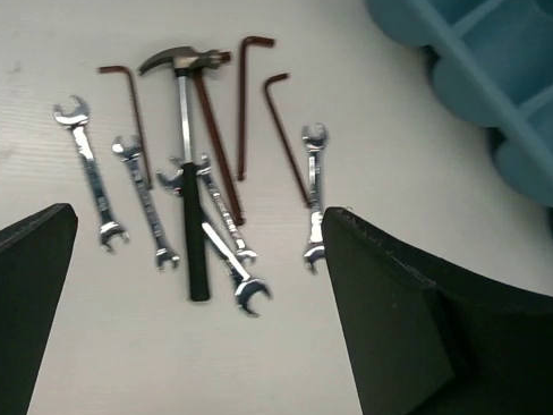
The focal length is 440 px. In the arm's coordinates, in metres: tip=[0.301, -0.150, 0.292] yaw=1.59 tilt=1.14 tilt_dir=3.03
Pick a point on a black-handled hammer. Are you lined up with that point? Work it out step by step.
Black-handled hammer: at (187, 227)
Going straight down, the gripper lands at: (124, 251)
Error right in the image ≈ 0.055 m
Error up in the image ≈ 0.023 m
Image right, in the arm's axes = (cos(yaw), sin(yaw)) = (cos(1.59), sin(1.59)) = (-0.019, 1.000)
Image up, in the arm's axes = (-sin(yaw), cos(yaw)) = (-1.000, -0.019)
Move = error right · image right + error up · image up = 0.055 · (-0.019, 1.000) + 0.023 · (-1.000, -0.019) = (-0.024, 0.055) m
Target = tip + move = (0.301, -0.150) + (-0.024, 0.055) = (0.277, -0.095) m
Length of the move = √((-0.024)² + 0.055²) = 0.060 m
Lined up (within 0.02 m)? 0.060 ≥ 0.02, so no
